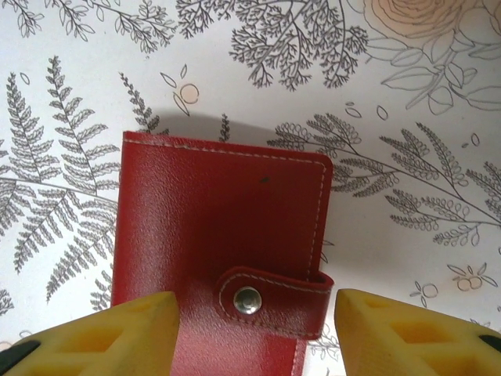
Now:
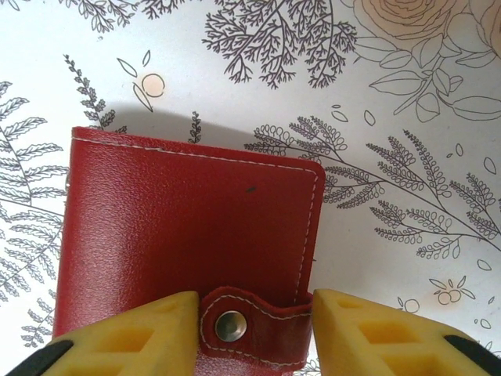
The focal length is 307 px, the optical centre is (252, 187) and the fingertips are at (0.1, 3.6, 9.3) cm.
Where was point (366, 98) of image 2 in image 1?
[379, 94]
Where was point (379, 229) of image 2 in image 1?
[394, 217]
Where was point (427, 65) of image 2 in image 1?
[439, 60]
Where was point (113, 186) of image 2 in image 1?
[151, 178]
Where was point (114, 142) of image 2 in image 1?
[150, 142]
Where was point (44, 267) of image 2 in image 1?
[106, 246]
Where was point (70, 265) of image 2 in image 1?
[122, 246]
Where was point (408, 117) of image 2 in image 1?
[420, 111]
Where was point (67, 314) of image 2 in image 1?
[121, 286]
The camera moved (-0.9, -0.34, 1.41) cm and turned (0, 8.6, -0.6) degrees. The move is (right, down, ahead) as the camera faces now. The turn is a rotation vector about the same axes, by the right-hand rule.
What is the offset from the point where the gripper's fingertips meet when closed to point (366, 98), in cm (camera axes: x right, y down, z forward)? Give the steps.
Same point in image 1: (379, 94)
Lens distortion: small
Corrected for the turn = (379, 94) rotated by (0, -8.6, 0.6) degrees = (329, 100)
Disparity in x = 329 − 366 = -37 px
Pixels from centre = 329 − 252 = 77 px
Depth = (focal length × move right − pixels from centre × move ahead) ÷ disparity = (307 × (-0.9) − 77 × 1.41) ÷ (-37) = (-276.3 − 108.57) ÷ (-37) = -384.87 ÷ (-37) = 10.4 cm
Right of the camera = (x − centre x) × depth ÷ focal length = (366 − 252) × 10.4 ÷ 307 = 3.9 cm
Down from the camera = (y − centre y) × depth ÷ focal length = (98 − 187) × 10.4 ÷ 307 = -3.0 cm
Offset = (right, down, depth) − fingertips = (3.9, -3.0, 10.4) − (0.1, 3.6, 9.3) = (3.8, -6.6, 1.1) cm
If I closed now, would that point be between the fingertips? no
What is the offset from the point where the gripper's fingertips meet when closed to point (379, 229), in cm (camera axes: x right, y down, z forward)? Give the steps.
Same point in image 1: (394, 217)
Lens distortion: small
Corrected for the turn = (394, 217) rotated by (0, -8.6, 0.6) degrees = (341, 217)
Disparity in x = 341 − 379 = -38 px
Pixels from centre = 341 − 252 = 89 px
Depth = (focal length × move right − pixels from centre × move ahead) ÷ disparity = (307 × (-0.9) − 89 × 1.41) ÷ (-38) = (-276.3 − 125.49) ÷ (-38) = -401.79 ÷ (-38) = 10.6 cm
Right of the camera = (x − centre x) × depth ÷ focal length = (379 − 252) × 10.6 ÷ 307 = 4.4 cm
Down from the camera = (y − centre y) × depth ÷ focal length = (229 − 187) × 10.6 ÷ 307 = 1.5 cm
Offset = (right, down, depth) − fingertips = (4.4, 1.5, 10.6) − (0.1, 3.6, 9.3) = (4.3, -2.1, 1.3) cm
If I closed now, would that point be between the fingertips? no
